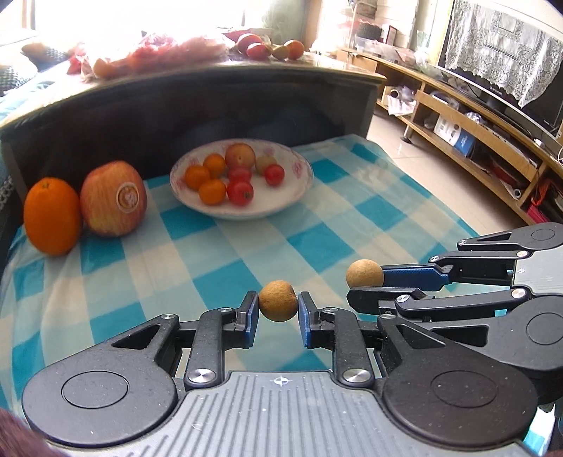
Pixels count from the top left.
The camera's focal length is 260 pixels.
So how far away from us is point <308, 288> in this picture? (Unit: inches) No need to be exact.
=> roughly 10 in
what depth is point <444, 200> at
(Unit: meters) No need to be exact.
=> roughly 0.90 m
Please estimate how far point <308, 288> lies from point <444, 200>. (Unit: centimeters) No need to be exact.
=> roughly 92 cm
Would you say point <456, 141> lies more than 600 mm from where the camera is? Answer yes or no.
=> yes
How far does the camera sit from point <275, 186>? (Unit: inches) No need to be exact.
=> roughly 14 in
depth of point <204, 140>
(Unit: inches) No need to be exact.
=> roughly 14 in
